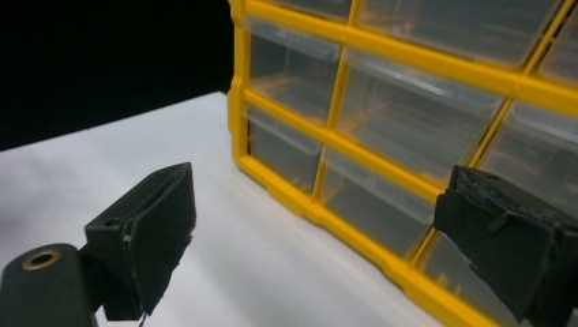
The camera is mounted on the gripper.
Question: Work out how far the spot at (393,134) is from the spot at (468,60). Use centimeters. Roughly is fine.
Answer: approx. 8 cm

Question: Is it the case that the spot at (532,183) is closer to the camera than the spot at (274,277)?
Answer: yep

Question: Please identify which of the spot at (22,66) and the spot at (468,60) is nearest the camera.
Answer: the spot at (468,60)

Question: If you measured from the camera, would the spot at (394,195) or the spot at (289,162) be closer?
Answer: the spot at (394,195)

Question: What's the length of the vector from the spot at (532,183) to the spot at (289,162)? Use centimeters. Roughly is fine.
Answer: approx. 22 cm

